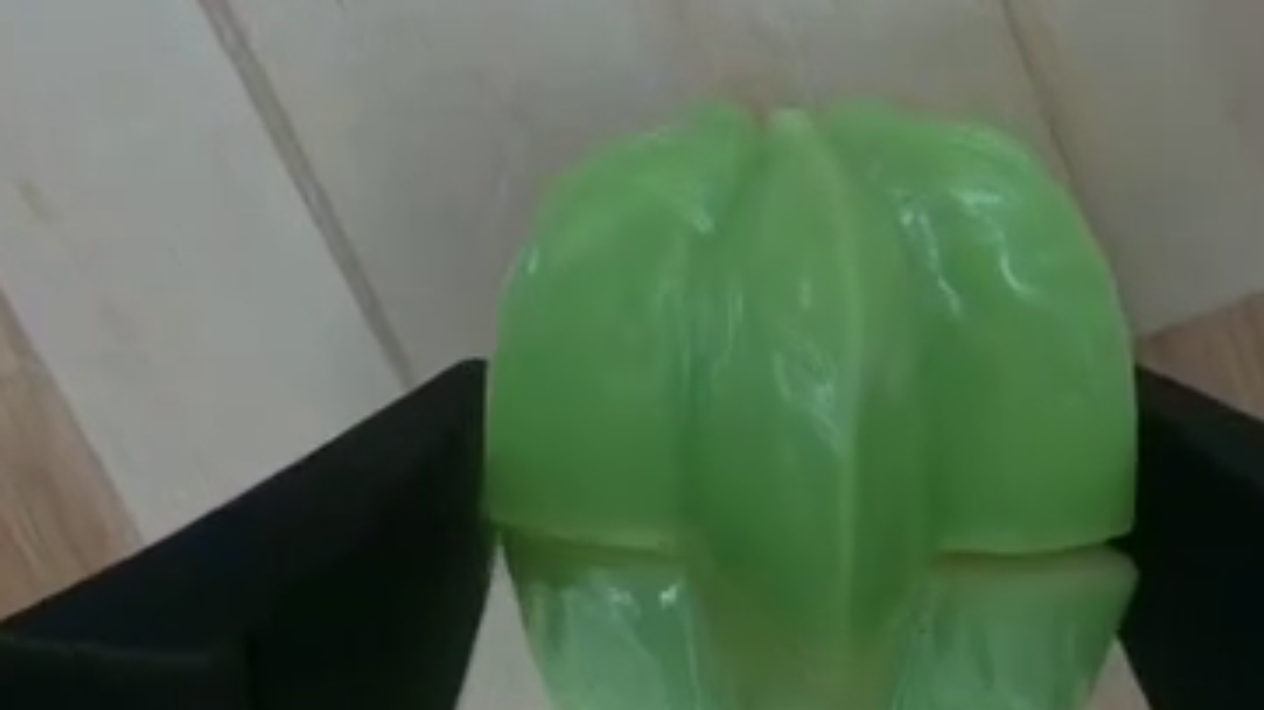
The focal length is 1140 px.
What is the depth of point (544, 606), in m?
0.090
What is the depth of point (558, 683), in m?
0.091
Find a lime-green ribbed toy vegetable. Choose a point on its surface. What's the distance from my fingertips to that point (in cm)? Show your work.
Where the fingertips would meet: pixel (774, 406), depth ≈ 11.0 cm
Lime-green ribbed toy vegetable: pixel (810, 389), depth ≈ 8.2 cm
Ahead = object depth − fingertip depth = 8.2 − 11.0 = -2.8 cm
Right of the fingertips ≈ 0.0 cm
Down from the fingertips ≈ -0.6 cm
Straight-line distance = √(ahead² + right² + down²) = √((-2.8)² + 0.0² + (-0.6)²) = 2.9 cm
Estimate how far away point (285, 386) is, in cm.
13.4
